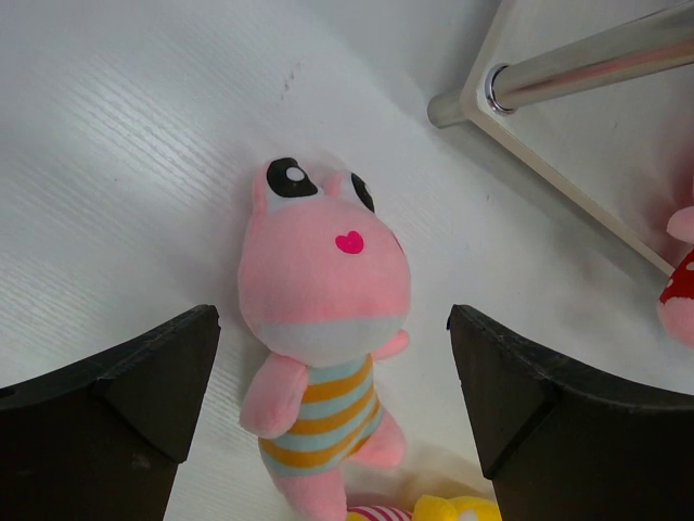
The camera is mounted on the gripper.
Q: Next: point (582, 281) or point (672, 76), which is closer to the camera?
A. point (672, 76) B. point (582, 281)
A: A
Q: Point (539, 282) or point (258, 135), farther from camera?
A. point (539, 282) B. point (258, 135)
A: A
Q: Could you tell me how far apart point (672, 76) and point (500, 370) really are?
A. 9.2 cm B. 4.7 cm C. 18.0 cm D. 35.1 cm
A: D
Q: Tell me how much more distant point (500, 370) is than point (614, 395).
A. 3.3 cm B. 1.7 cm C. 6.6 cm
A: A
